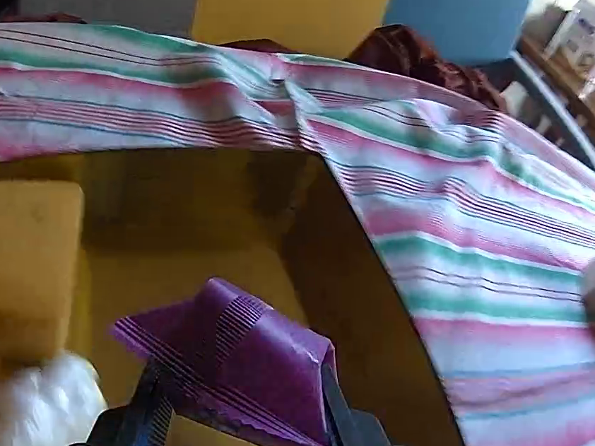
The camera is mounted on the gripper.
Tell me if the purple packet @ (240, 368) would slide into a 2 centimetres opening without touching the sides. (yes/no) -> no
Camera distance of the purple packet @ (240, 368), in cm? Answer in a sentence. -> The distance from the camera to the purple packet @ (240, 368) comes out to 10.1 centimetres.
